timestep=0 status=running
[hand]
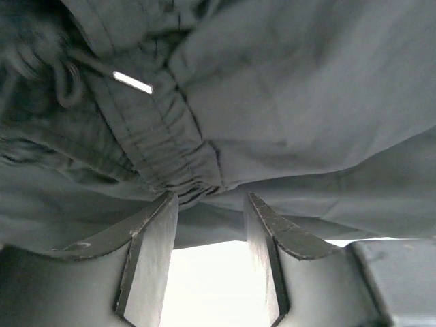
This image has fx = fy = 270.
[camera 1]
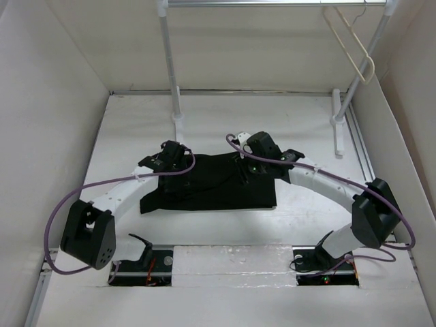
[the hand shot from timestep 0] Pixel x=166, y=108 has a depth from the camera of 15 centimetres.
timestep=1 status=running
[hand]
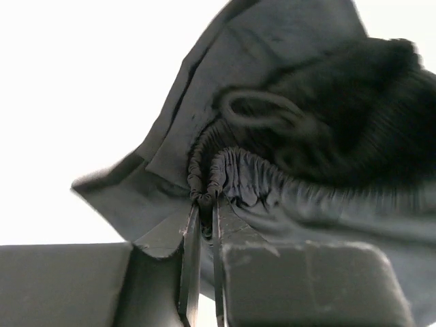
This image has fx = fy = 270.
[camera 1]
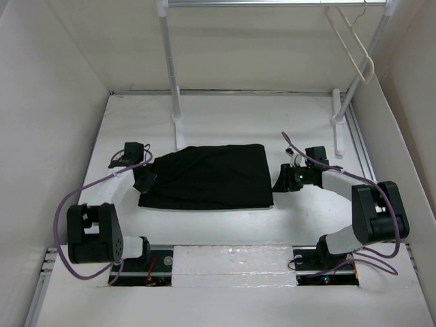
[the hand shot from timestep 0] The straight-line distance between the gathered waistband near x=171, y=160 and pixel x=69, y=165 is 6 centimetres.
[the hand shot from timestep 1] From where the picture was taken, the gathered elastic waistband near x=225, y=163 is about 16 centimetres away.
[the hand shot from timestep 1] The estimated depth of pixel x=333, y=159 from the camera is 17 centimetres.
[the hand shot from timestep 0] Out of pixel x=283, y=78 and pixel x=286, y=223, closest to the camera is pixel x=286, y=223.
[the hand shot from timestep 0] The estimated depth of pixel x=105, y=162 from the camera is 15 centimetres.
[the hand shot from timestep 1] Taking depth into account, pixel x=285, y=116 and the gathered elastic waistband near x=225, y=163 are 5 centimetres apart.
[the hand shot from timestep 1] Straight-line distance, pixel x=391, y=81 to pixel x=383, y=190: 7 centimetres.
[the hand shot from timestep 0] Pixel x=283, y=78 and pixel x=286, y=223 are 8 centimetres apart.
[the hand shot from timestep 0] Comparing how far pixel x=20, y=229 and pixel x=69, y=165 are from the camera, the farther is pixel x=20, y=229.
